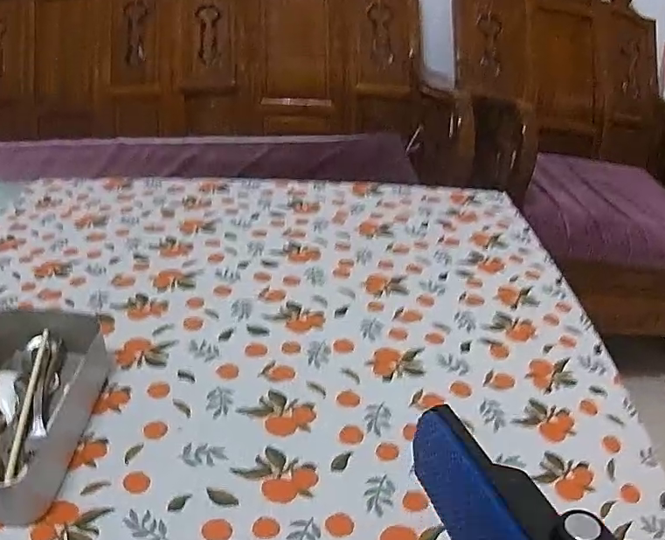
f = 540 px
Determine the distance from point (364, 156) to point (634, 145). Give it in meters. 0.897m or so.
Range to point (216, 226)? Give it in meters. The depth is 0.744m.
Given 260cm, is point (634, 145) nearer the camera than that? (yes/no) yes
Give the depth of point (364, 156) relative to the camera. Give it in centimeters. The depth is 133.6cm.
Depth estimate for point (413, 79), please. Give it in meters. Approximately 1.438m.
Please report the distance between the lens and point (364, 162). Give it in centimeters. Looks like 131.4cm.
